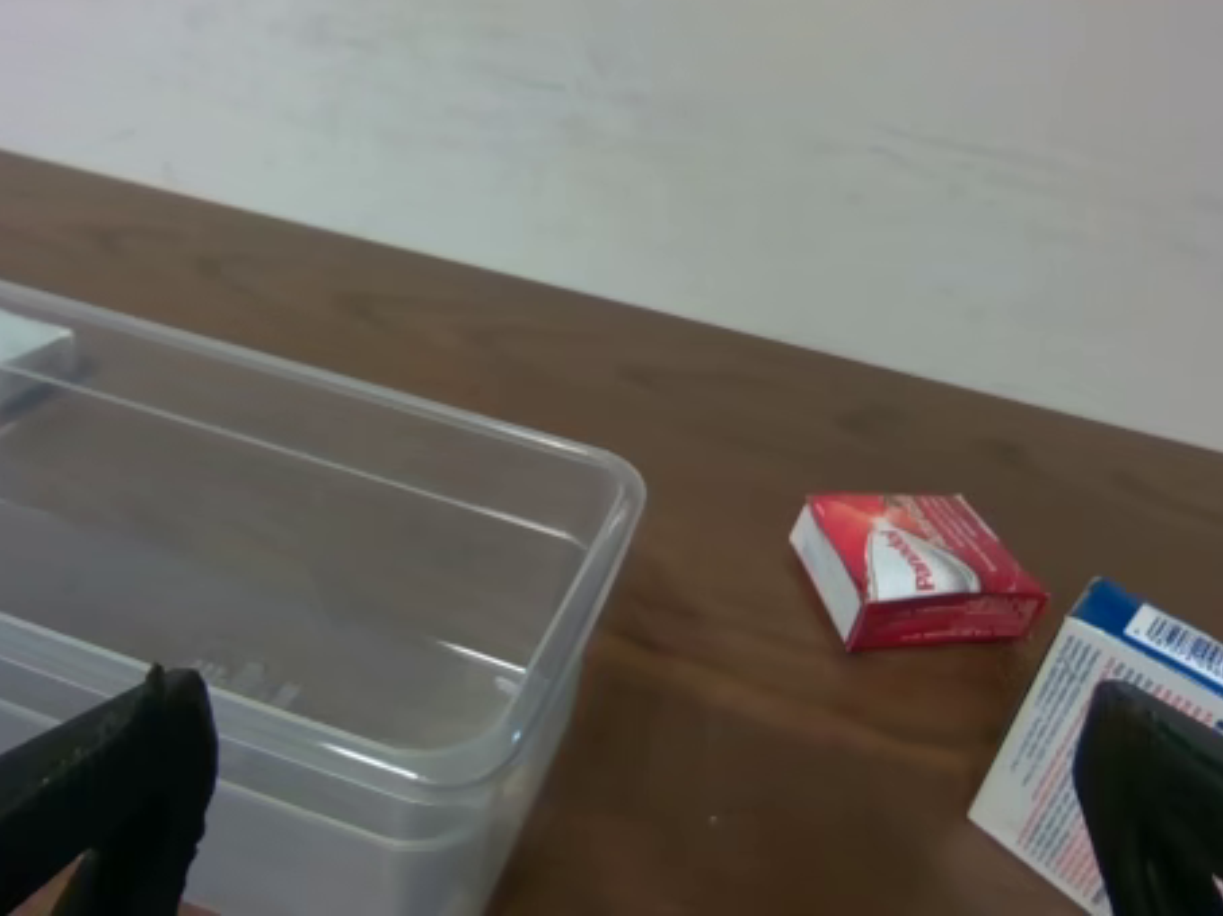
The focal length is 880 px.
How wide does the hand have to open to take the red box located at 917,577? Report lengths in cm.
8.6 centimeters
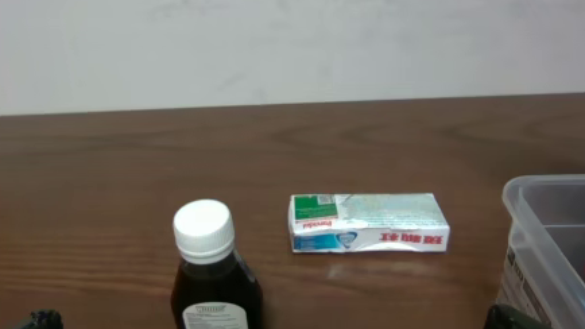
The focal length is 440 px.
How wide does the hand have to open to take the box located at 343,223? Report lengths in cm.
4.6 centimeters
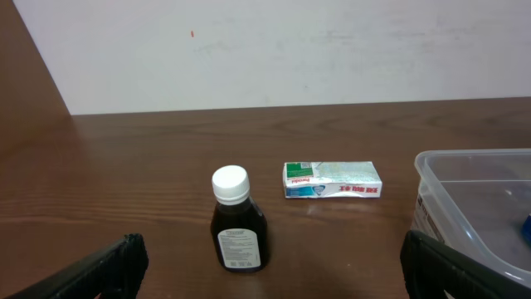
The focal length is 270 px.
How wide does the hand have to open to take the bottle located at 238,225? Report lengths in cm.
4.7 centimeters
